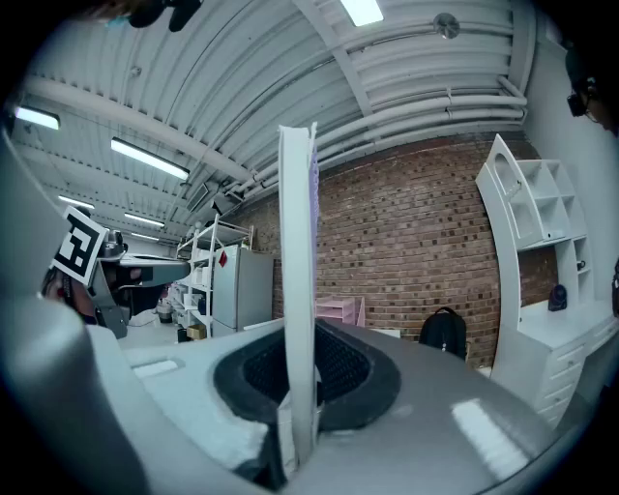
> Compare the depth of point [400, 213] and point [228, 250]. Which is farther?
point [228, 250]
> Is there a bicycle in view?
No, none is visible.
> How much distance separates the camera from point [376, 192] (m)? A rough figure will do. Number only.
1.3
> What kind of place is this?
It is an indoor workshop or lab-like room with a brick wall and a white ceiling with exposed pipes.
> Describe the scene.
A wide fisheye view shows a thin, upright book-like object with pale pages close to the camera, held near a dark gripper part. Behind it are a brick wall, a black backpack and a white desk with shelves on the right. Shelving, a grey cabinet and a black-and-white square marker are on the left, under bright ceiling lights.
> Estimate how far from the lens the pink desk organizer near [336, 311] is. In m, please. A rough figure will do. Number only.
1.2
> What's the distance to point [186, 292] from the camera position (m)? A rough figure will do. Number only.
2.3
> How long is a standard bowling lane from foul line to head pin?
60 feet, about 18.3 m
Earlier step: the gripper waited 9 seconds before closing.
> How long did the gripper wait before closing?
9 seconds
